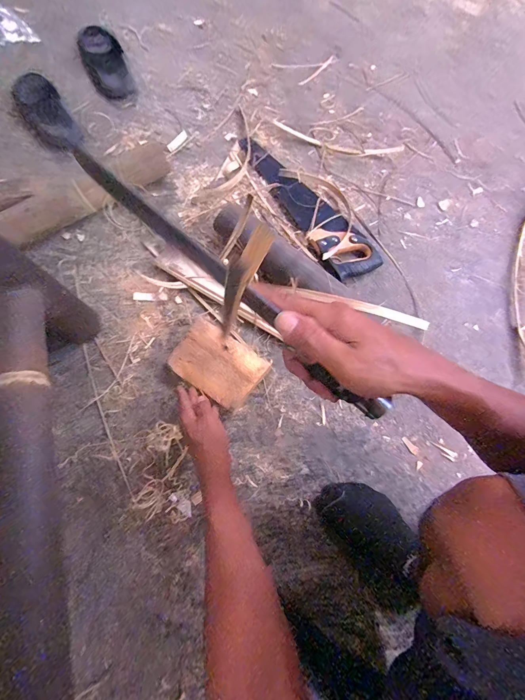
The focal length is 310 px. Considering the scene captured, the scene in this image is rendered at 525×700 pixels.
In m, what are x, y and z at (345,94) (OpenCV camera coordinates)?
(0.219, -0.673, 0.805)

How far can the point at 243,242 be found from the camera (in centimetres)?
62.1

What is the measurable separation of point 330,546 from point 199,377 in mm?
372

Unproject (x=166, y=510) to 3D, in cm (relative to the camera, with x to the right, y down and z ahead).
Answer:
(-16.6, 27.8, 52.9)

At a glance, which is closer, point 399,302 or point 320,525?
point 320,525

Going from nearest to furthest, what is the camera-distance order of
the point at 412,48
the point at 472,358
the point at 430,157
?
the point at 472,358 → the point at 430,157 → the point at 412,48

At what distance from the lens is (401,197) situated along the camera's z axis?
2.384 ft

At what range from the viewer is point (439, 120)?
0.790 meters

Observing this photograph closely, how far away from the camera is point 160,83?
0.812 meters

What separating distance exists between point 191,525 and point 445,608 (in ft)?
1.381

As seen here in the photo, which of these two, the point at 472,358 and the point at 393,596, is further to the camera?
the point at 472,358

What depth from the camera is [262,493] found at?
1.805 ft

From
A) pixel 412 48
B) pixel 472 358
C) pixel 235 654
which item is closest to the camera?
pixel 235 654

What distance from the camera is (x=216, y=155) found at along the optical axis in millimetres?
748

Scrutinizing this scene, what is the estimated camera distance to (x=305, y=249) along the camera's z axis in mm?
670

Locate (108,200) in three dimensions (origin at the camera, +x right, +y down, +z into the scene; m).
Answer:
(-0.338, -0.328, 0.670)

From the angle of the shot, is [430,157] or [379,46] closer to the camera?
[430,157]

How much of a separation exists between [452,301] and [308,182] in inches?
16.70

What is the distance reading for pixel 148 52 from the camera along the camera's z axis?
0.837 metres

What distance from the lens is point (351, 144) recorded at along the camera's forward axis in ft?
2.522

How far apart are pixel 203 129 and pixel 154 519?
88.5cm

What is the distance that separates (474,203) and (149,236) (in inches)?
30.11

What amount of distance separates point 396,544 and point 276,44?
1.255 metres
